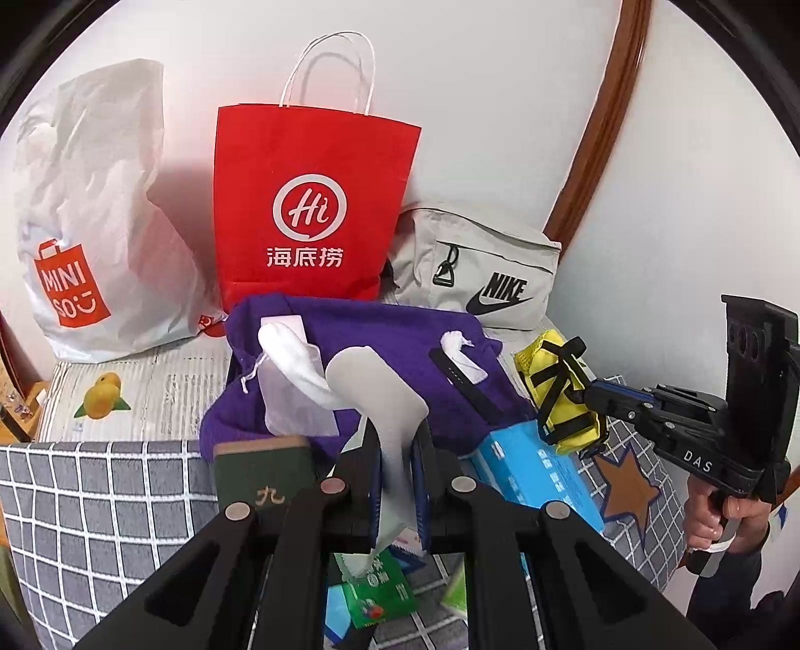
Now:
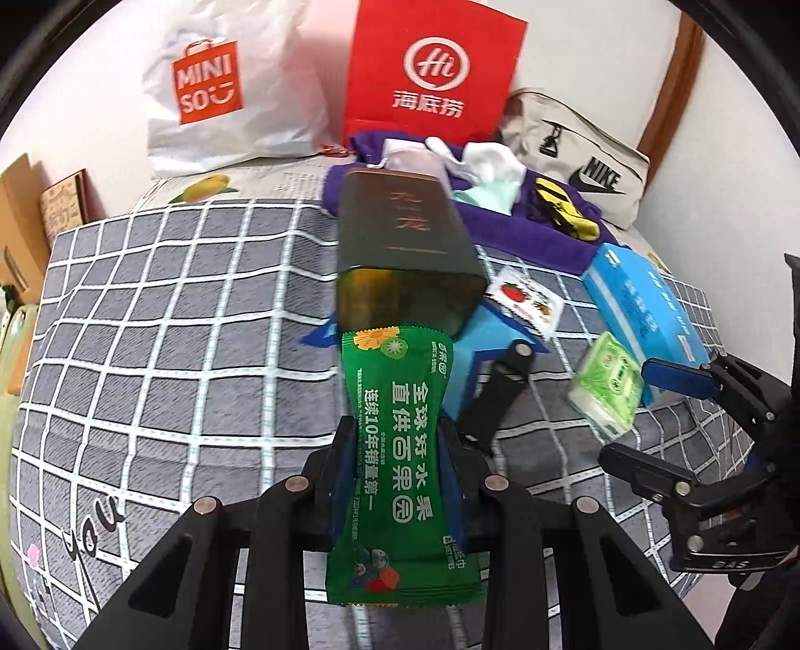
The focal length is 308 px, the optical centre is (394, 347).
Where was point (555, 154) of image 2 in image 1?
[451, 282]
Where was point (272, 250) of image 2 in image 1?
[178, 516]
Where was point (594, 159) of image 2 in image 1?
[496, 275]
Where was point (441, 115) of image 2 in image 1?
[320, 267]
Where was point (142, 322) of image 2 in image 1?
[105, 575]
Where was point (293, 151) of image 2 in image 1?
[173, 339]
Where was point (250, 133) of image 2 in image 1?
[125, 336]
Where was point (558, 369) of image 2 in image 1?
[433, 579]
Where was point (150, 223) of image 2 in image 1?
[67, 466]
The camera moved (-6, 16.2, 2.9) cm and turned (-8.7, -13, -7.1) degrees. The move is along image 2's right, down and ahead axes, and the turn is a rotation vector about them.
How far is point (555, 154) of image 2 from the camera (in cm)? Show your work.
In image 1: (451, 282)
Lens distortion: too large to triangulate
Depth by eye ≈ 36.4 cm
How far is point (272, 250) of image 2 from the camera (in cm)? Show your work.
In image 1: (178, 516)
Lens distortion: too large to triangulate
Depth by eye ≈ 20.8 cm
